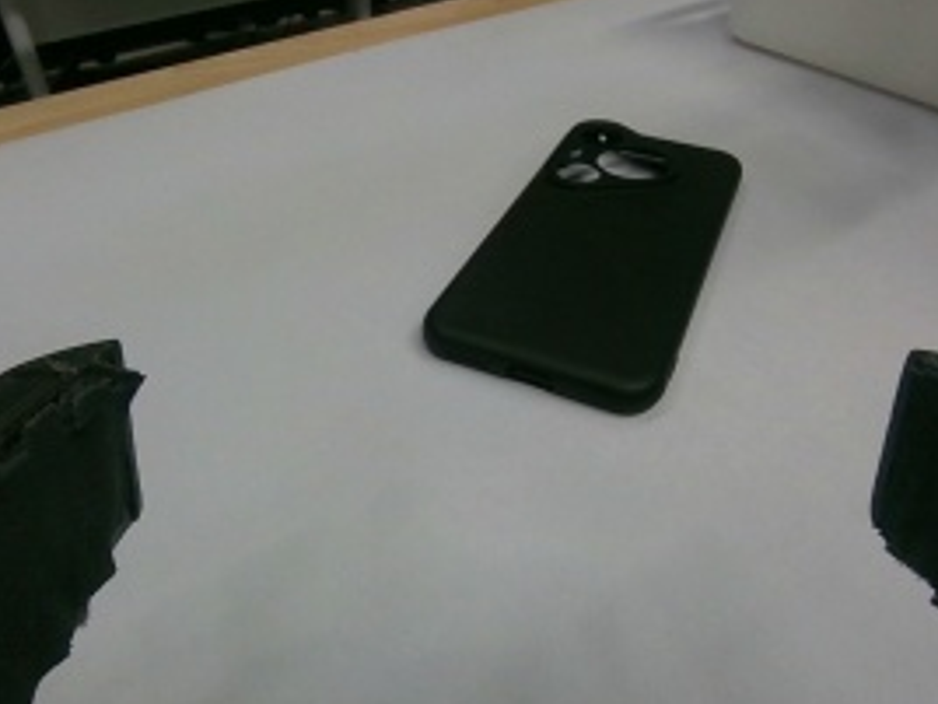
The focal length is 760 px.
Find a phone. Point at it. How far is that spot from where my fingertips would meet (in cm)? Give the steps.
Where the fingertips would meet: pixel (498, 397), depth ≈ 11.4 cm
Phone: pixel (593, 260), depth ≈ 26.4 cm
Forward = object depth − fingertip depth = 26.4 − 11.4 = 15.0 cm
Right of the fingertips ≈ 4.6 cm
Down from the fingertips ≈ -3.8 cm
Straight-line distance = √(forward² + right² + down²) = √(15.0² + 4.6² + (-3.8)²) = 16.1 cm
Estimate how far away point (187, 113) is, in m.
0.382
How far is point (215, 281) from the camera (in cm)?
27.4
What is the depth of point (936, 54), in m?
0.360
